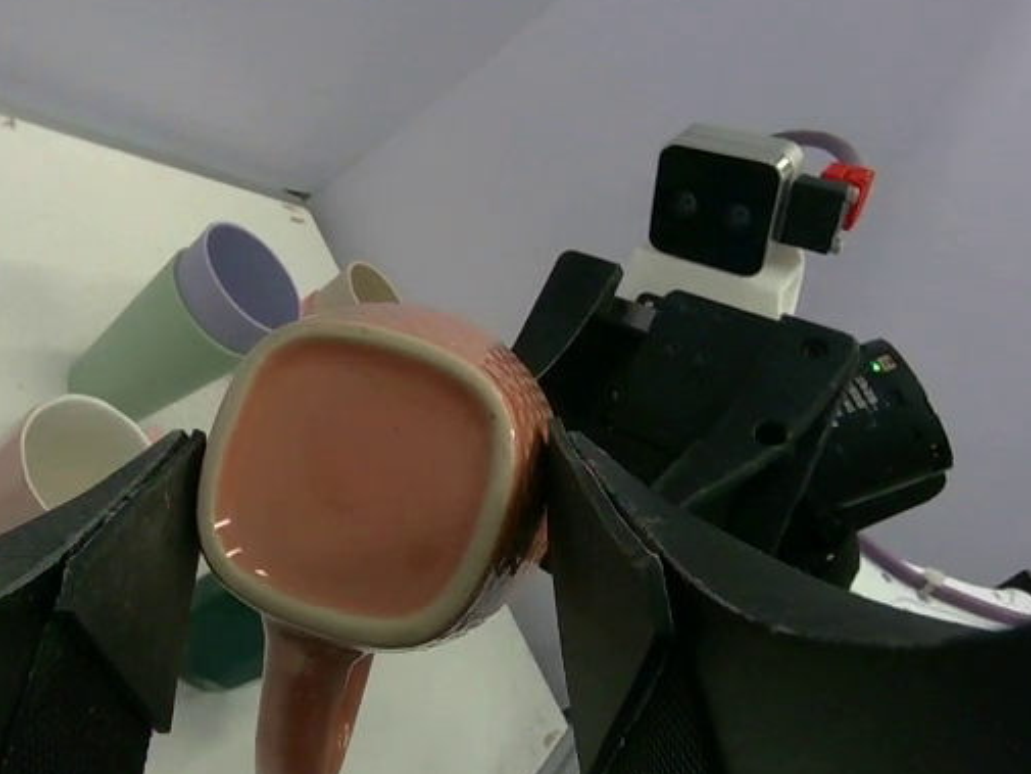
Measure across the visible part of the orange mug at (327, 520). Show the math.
Actual size ≈ 5.1 cm
Edge pixels: (217, 420), (454, 635)
Apparent size = √((454 − 217)² + (635 − 420)²) = 320 px
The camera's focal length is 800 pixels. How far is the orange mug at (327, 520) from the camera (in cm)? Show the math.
Distance from the camera = focal length × actual size / apparent size = 800 × 5.1 / 320 = 12.7 cm
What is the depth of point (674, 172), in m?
0.265
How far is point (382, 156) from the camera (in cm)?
106.7
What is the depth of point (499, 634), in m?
0.866
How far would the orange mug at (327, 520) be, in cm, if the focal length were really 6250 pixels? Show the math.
Distance from the camera = focal length × actual size / apparent size = 6250 × 5.1 / 320 = 99.6 cm
